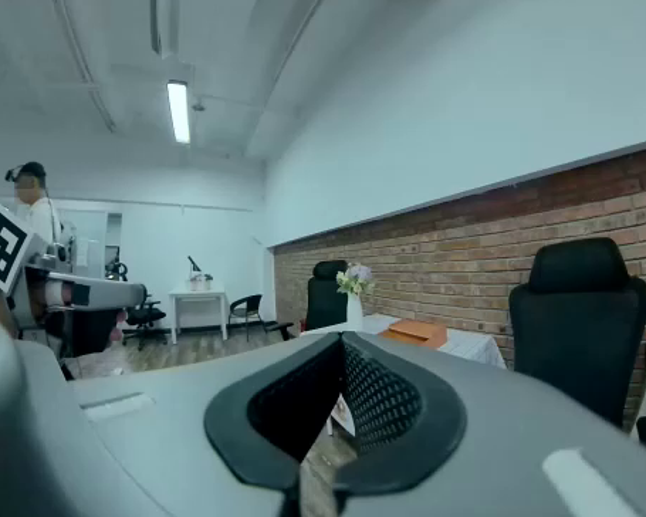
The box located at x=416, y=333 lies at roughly 88.6 cm from the camera.
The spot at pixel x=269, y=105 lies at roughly 228.9 cm from the camera.
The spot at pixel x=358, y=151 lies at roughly 141.8 cm from the camera.
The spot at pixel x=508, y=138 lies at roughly 57.8 cm from the camera.
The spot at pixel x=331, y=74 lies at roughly 171.3 cm from the camera.
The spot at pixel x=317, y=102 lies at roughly 199.7 cm from the camera.
